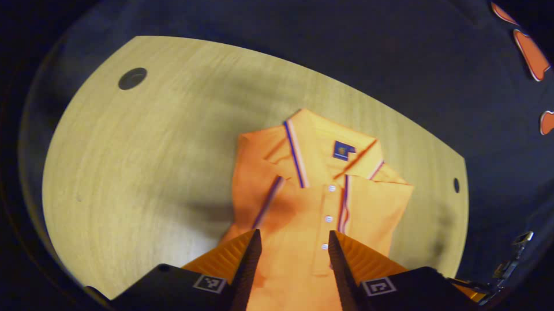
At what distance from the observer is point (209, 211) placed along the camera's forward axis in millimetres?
200

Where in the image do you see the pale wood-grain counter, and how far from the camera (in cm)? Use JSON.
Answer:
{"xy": [148, 177], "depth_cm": 19.0}

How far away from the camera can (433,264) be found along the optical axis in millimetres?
241

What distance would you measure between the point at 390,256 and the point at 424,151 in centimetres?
28.8

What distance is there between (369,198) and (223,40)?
41.6cm

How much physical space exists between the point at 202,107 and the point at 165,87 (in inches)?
3.35

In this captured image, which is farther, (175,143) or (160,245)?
(175,143)

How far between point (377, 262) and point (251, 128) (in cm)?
22.8

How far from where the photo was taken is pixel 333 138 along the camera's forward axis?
0.27 m

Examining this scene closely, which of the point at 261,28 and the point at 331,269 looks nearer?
the point at 331,269

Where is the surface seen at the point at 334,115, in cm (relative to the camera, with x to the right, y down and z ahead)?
(9.7, -7.8, 29.5)

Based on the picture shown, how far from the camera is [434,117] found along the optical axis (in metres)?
0.31

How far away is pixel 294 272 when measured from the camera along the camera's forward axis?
0.626 feet

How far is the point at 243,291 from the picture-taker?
77 millimetres

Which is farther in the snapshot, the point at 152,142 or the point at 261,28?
the point at 261,28

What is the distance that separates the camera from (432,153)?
13.67 inches

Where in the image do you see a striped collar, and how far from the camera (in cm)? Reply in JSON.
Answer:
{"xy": [299, 152], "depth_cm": 25.0}

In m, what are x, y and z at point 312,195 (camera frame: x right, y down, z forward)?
(0.046, 0.061, 0.236)

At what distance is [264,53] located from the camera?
30.3 cm
